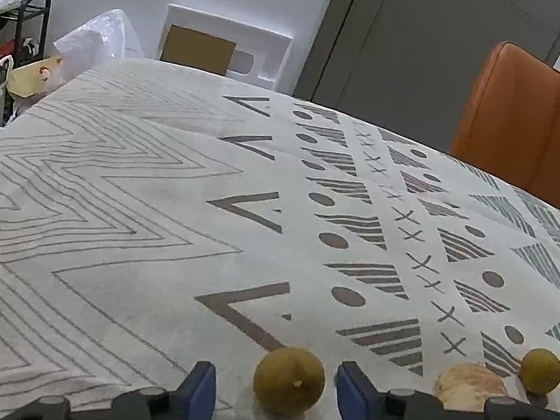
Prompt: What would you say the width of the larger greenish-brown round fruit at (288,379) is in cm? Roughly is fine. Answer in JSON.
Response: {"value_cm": 3}

